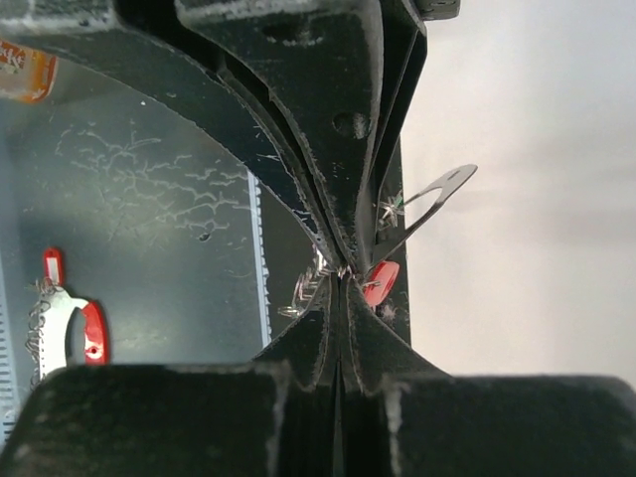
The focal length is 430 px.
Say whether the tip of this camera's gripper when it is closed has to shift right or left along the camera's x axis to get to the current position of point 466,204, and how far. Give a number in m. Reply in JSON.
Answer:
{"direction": "right", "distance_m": 0.144}

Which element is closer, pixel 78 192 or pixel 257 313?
pixel 257 313

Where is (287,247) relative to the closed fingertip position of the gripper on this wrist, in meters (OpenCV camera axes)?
(-0.040, -0.007, 0.318)

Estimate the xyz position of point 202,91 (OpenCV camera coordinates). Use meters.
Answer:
(-0.020, -0.025, 0.074)

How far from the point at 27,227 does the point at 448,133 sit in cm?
50.7

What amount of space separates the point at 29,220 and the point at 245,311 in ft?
0.96

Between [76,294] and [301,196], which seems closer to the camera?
[301,196]

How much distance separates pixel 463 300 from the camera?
17.15 inches

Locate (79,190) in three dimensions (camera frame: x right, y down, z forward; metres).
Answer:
(-0.279, -0.057, 0.518)

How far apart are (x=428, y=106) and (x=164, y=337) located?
0.39 m

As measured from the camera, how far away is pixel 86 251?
0.52m

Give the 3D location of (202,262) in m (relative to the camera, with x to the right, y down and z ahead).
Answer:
(-0.130, 0.027, 0.490)

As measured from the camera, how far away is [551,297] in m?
0.41

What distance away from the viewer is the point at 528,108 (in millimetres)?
406

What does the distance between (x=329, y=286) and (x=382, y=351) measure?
0.05 m

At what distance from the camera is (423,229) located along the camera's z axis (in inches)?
17.29

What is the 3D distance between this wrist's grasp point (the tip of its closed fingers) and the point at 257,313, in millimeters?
346

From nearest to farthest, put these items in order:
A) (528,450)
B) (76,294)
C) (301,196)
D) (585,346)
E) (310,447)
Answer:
1. (528,450)
2. (310,447)
3. (301,196)
4. (585,346)
5. (76,294)

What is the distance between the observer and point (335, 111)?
73mm

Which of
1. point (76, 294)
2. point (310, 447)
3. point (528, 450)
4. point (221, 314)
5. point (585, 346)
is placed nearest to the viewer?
point (528, 450)

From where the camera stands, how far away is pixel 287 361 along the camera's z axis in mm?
80

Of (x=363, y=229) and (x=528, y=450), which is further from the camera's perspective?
(x=363, y=229)

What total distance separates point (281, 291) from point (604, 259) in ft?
1.08

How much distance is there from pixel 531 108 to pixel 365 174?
1.255ft

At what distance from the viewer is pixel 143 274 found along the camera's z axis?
0.51m

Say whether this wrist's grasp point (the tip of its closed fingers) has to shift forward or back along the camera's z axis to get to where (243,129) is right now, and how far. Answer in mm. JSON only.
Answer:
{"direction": "back", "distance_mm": 61}

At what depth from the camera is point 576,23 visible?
1.280 ft
